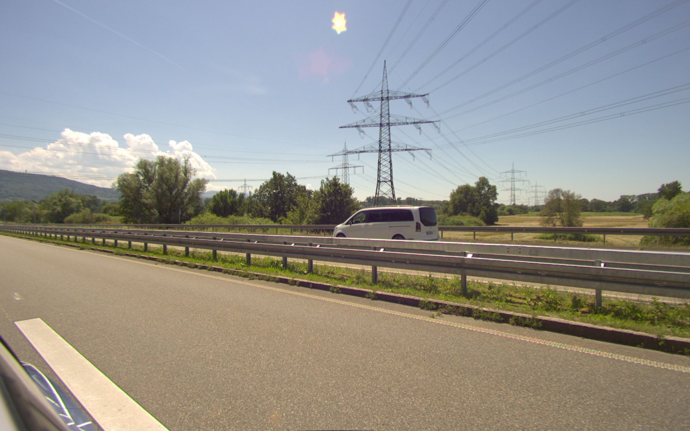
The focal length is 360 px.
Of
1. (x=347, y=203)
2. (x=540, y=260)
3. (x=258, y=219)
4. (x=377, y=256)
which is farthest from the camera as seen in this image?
(x=258, y=219)

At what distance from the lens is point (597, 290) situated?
200 inches

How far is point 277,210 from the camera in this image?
7049cm

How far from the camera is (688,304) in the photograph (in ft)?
15.4

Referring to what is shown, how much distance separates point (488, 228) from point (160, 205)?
71.2 m

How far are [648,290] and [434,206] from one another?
9568 mm

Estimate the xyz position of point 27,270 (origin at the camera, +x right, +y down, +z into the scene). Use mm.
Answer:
(-9505, 1679, 10932)

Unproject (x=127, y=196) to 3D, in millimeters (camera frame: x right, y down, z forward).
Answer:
(-42284, -3435, 71570)

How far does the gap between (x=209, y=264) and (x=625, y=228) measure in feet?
56.7

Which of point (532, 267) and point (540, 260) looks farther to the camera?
point (540, 260)

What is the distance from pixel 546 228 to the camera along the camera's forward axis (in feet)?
58.4

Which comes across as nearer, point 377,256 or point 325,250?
point 377,256

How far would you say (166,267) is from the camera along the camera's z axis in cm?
1154

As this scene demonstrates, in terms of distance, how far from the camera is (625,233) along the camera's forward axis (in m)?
15.8

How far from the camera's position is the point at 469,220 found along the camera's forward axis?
12.9 m

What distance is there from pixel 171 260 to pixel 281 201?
61.5 m

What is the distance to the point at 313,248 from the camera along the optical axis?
8498 millimetres

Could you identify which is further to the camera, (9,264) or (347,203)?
(347,203)

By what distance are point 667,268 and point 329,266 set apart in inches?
267

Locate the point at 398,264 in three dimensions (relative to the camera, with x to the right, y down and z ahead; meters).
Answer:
(1.13, 0.96, 6.94)

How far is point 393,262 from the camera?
7048 millimetres

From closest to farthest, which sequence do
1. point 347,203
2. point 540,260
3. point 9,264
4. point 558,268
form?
1. point 558,268
2. point 540,260
3. point 9,264
4. point 347,203

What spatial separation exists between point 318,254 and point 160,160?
237 feet
